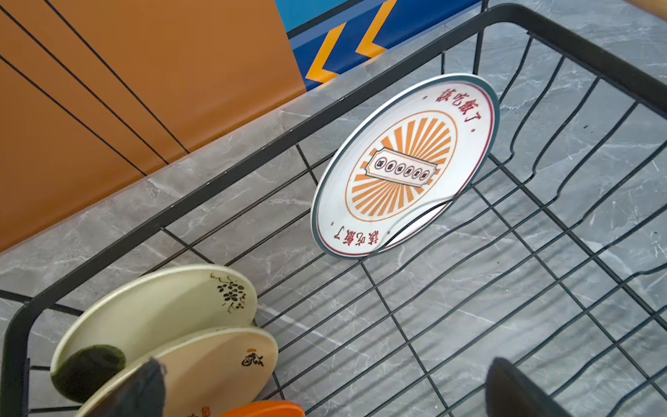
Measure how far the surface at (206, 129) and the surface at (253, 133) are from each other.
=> 3.1 in
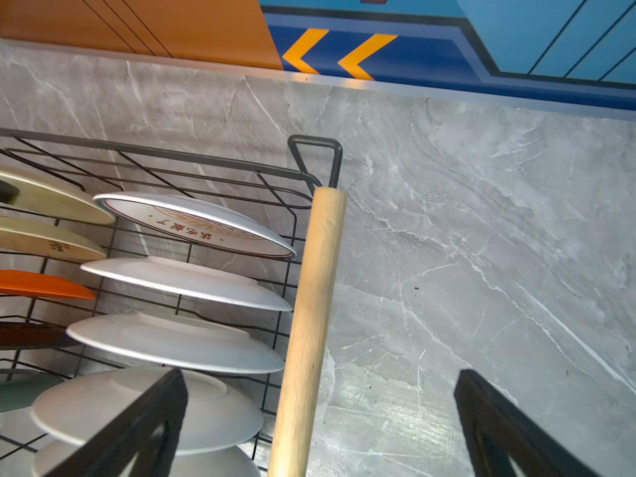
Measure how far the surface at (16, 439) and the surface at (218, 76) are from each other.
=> 21.6 in
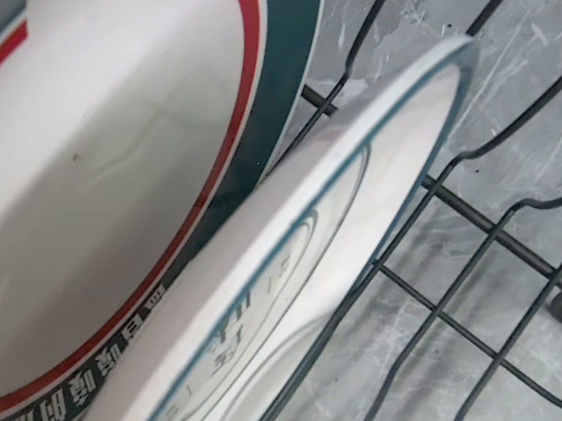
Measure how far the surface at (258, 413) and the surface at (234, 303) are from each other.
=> 6.4 in
